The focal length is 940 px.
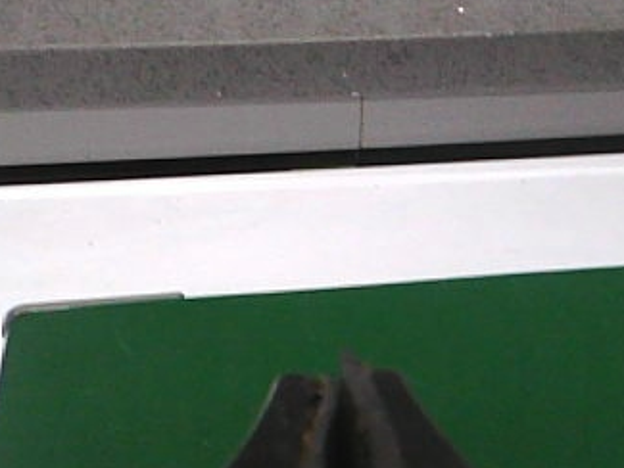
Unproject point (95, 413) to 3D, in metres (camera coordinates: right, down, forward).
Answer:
(-0.086, 0.071, 0.379)

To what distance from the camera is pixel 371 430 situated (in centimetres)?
10.3

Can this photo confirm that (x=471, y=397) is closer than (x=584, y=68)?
Yes

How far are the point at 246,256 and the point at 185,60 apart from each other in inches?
4.81

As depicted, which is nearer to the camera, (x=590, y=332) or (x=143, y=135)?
(x=590, y=332)

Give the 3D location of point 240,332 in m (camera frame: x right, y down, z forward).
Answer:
(-0.031, 0.043, 0.412)

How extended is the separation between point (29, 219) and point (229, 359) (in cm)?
23.5

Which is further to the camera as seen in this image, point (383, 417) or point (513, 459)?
point (513, 459)

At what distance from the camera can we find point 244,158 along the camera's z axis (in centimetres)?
62.1

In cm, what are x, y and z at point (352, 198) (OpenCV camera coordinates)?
(2.6, -2.3, 59.5)

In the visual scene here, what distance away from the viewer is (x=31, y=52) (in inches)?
21.67

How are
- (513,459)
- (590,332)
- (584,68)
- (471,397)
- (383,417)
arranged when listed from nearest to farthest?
(383,417)
(513,459)
(471,397)
(590,332)
(584,68)

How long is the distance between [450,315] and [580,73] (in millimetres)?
244

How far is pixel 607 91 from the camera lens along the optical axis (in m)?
0.602

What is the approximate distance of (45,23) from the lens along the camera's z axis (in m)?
0.570

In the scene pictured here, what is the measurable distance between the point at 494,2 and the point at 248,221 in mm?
205

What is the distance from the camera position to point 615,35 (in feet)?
1.874

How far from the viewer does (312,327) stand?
1.356 feet

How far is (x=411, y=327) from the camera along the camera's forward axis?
0.412 m

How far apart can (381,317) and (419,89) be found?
21.6cm

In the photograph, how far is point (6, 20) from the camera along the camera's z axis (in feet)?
1.883

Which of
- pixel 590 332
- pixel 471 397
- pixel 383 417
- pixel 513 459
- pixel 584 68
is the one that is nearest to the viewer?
pixel 383 417

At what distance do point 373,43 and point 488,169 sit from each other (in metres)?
0.121
